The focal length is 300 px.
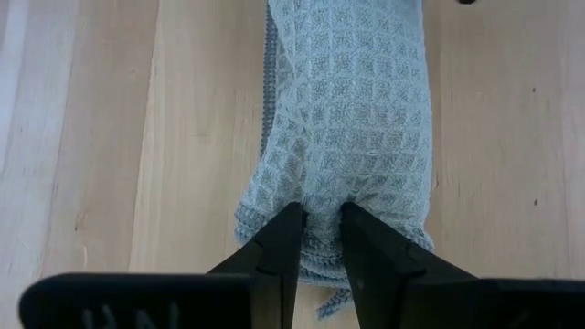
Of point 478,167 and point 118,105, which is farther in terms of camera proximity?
point 118,105

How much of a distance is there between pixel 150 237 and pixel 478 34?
6.76 inches

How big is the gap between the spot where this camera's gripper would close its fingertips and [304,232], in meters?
0.012

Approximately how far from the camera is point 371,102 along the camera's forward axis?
95 millimetres

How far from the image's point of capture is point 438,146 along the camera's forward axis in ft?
0.403

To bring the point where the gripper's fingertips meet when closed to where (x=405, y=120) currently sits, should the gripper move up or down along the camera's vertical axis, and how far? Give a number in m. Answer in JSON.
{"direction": "up", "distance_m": 0.035}

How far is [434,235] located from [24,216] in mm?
194

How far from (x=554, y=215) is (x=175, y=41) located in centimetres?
18.3

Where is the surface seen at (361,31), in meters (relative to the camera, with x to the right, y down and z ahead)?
(0.022, -0.045, 0.098)

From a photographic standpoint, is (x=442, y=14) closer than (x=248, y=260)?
No

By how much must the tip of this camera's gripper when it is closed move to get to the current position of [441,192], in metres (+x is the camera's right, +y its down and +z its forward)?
(0.050, -0.009, 0.010)

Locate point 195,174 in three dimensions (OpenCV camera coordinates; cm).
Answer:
(-4.6, 0.3, 13.7)

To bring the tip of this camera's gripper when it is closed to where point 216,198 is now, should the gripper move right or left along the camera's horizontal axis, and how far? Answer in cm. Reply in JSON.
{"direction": "left", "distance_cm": 4.6}

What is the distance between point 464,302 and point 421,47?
0.092 metres

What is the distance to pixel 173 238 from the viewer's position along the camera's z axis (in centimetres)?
13.4

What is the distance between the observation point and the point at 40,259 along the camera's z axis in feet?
0.467

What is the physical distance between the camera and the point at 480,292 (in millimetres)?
36

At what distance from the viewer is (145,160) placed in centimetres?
14.1

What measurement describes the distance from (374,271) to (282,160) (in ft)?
0.152

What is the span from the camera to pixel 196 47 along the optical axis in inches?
5.74

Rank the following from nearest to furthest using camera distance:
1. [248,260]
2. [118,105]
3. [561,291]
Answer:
1. [561,291]
2. [248,260]
3. [118,105]

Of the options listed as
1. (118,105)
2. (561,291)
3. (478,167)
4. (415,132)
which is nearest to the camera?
(561,291)

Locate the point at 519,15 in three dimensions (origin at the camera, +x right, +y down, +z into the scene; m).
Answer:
(0.096, -0.065, 0.125)

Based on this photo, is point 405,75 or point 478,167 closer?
point 405,75

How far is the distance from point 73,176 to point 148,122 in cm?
4.7

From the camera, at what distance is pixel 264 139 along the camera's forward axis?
131 mm

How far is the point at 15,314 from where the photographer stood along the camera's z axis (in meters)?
0.140
